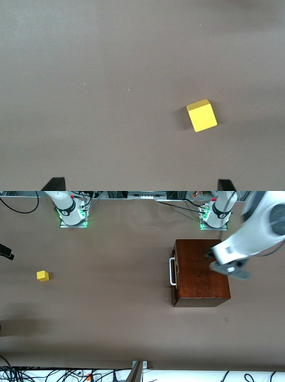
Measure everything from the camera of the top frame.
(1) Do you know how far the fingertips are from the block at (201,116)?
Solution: 39.0 centimetres
